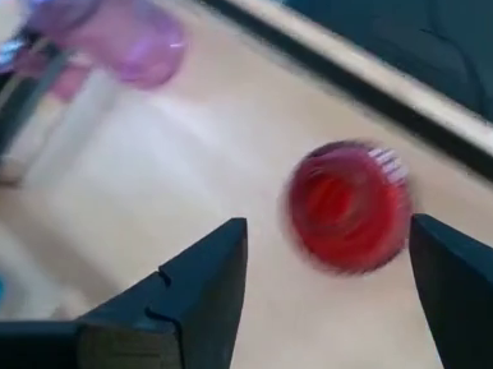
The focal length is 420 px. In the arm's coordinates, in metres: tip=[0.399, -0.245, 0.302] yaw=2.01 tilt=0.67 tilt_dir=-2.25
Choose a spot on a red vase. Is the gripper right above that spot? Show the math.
Red vase: pixel (349, 207)
Spot straight below the gripper: (370, 245)
Offset right in the image ≈ -0.008 m
Offset up in the image ≈ 0.015 m
Image right, in the arm's axes = (cos(yaw), sin(yaw)) = (cos(2.01), sin(2.01)) = (-0.425, 0.905)
Image up, in the arm's axes = (-sin(yaw), cos(yaw)) = (-0.905, -0.425)
Move = offset right * image right + offset up * image up = -0.008 * (-0.425, 0.905) + 0.015 * (-0.905, -0.425) = (-0.010, -0.014) m
New position = tip + move = (0.399, -0.245) + (-0.010, -0.014) = (0.389, -0.259) m
Distance to move = sqrt((-0.010)^2 + (-0.014)^2) = 0.017 m
Lined up (within 0.02 m)? 0.017 < 0.02, so yes
